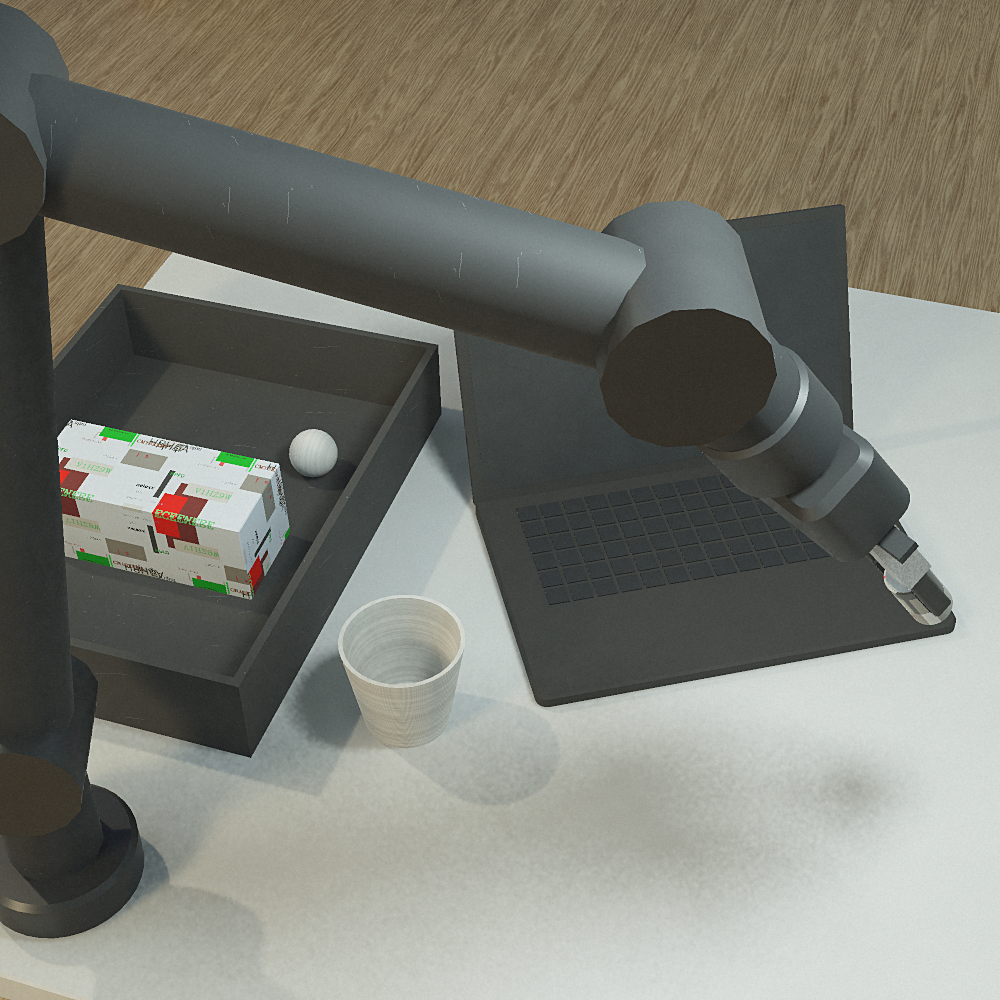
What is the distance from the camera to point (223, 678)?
1.174m

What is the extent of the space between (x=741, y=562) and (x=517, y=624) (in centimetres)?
18.5

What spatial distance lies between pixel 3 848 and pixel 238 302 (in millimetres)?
655

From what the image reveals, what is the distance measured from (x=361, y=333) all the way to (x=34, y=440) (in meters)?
0.611

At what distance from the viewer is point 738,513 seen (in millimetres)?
1380

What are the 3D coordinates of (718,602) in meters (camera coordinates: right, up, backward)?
(0.166, -0.078, -1.308)

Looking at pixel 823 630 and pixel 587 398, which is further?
pixel 587 398

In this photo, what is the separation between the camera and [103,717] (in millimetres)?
1244

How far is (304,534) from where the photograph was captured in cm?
138.3

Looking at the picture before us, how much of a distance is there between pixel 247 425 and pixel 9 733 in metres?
0.526

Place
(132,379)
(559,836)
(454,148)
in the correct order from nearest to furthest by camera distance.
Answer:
1. (559,836)
2. (132,379)
3. (454,148)

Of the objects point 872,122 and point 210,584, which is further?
point 872,122

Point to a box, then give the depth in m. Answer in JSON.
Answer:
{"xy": [170, 508], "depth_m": 1.297}

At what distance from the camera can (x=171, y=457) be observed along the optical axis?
1336 millimetres

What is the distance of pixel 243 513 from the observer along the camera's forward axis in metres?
1.291

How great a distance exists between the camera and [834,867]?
1.143 metres

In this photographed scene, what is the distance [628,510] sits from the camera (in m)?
1.384

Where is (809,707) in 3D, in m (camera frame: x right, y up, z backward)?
(0.223, -0.150, -1.246)
